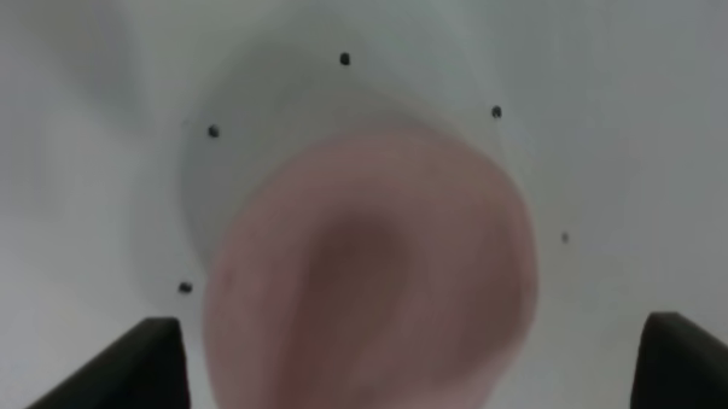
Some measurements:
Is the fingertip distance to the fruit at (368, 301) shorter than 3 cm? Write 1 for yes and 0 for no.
0
